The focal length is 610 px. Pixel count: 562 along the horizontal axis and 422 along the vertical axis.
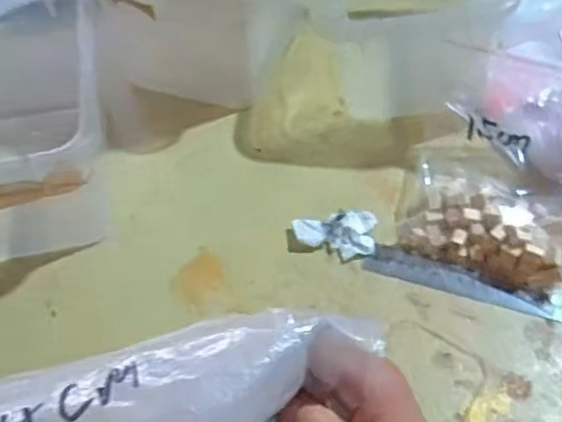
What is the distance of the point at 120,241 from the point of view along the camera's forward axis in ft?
1.747

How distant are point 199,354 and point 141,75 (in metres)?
0.422

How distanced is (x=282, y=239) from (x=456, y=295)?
0.501 ft

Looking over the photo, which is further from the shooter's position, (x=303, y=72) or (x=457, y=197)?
(x=303, y=72)

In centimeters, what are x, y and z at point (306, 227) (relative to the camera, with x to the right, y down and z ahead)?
(2.2, 1.4, 52.1)

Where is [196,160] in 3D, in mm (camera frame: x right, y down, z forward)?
(-80, -49, 589)

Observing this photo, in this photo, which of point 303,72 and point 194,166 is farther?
point 303,72

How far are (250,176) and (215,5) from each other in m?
0.155

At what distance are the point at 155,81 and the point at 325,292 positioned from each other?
0.996 ft

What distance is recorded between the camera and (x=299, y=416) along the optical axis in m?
0.322

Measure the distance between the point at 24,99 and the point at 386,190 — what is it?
41.5 cm

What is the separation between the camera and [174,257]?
52.2 cm

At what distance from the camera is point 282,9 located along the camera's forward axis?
0.628 meters

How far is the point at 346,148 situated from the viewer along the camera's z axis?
595mm

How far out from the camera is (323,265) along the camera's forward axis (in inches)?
19.98

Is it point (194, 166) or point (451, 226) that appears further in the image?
point (194, 166)

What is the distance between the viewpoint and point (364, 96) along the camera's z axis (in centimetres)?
63.1

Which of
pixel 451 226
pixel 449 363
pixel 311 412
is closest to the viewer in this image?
pixel 311 412

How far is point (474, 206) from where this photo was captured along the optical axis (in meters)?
0.508

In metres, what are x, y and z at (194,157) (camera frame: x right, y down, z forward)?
(-0.083, -0.051, 0.591)

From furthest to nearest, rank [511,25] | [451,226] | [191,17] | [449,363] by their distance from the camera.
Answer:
[511,25]
[191,17]
[451,226]
[449,363]

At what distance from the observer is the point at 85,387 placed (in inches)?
11.04

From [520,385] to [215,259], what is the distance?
0.259 metres
